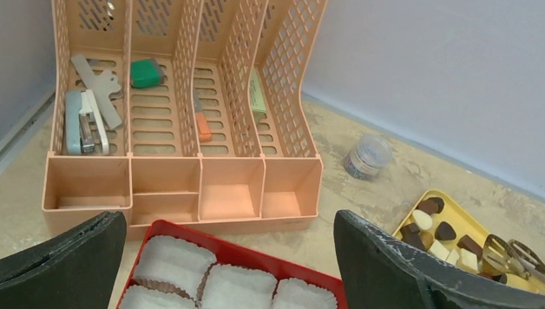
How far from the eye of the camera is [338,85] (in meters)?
0.70

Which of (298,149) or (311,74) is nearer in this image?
(298,149)

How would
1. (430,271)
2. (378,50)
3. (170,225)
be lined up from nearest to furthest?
1. (430,271)
2. (170,225)
3. (378,50)

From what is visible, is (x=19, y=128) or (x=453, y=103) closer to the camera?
(x=19, y=128)

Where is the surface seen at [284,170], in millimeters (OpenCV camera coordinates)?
(15, 22, 503)

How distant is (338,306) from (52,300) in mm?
415

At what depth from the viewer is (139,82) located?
560 millimetres

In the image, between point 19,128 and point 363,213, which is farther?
point 363,213

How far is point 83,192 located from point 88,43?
0.26 m

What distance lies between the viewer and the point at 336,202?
1.902 feet

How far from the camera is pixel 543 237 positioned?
2.306ft

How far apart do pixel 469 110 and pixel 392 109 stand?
128 millimetres

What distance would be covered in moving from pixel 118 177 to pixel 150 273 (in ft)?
0.38

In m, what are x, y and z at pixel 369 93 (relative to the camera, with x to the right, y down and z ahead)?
(0.176, -0.112, 0.699)

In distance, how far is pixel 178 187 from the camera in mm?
473

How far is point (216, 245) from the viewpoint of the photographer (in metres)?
0.43

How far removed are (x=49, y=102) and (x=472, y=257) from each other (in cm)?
68.2

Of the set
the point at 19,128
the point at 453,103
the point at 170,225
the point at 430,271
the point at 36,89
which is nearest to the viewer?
the point at 430,271

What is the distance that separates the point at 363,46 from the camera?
0.63 m

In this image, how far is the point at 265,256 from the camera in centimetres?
43.0

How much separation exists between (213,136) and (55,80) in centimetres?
26.4

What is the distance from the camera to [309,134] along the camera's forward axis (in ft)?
1.70

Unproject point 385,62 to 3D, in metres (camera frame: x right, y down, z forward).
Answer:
(0.191, -0.156, 0.648)
